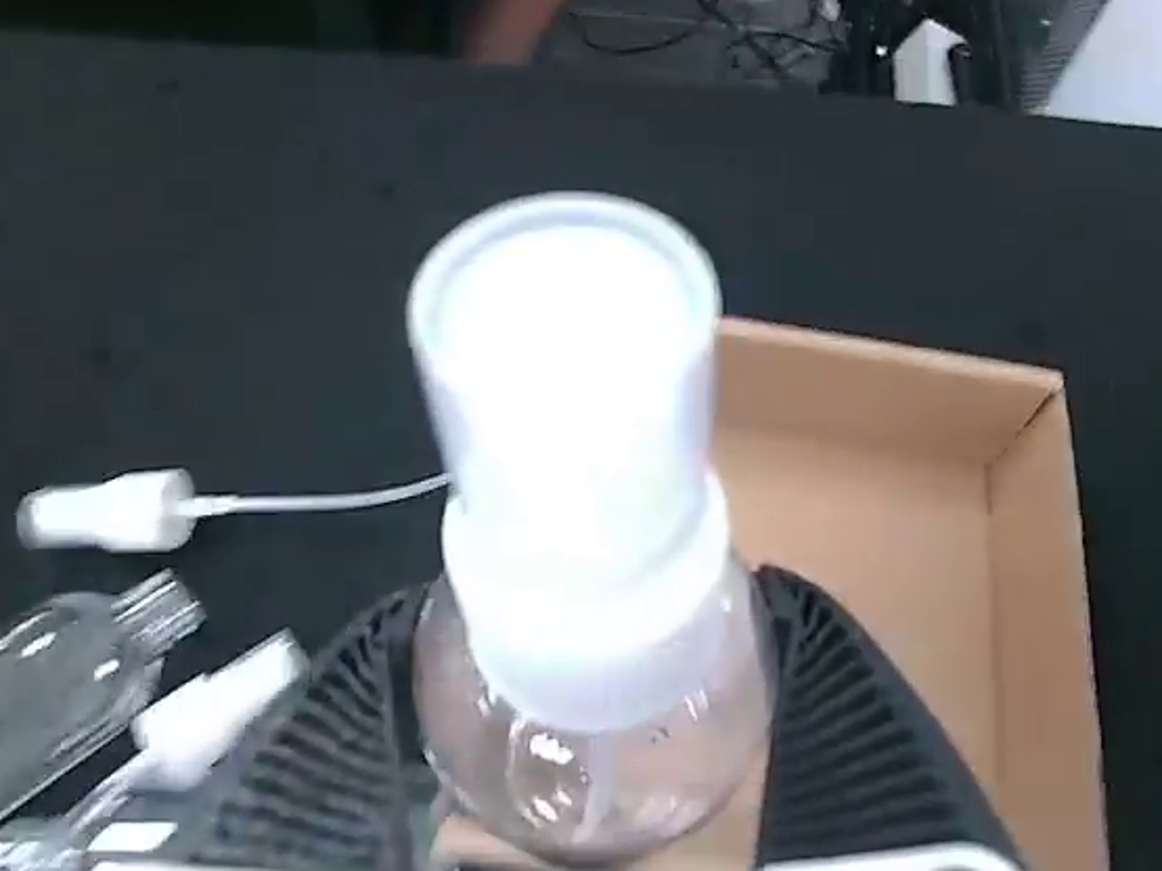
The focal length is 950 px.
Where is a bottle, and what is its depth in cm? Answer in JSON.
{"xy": [68, 677], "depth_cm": 24.9}
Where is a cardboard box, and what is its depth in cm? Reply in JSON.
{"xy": [901, 474], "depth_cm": 30.4}
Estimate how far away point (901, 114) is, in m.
0.362
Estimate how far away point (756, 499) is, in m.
0.298
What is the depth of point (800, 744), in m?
0.095
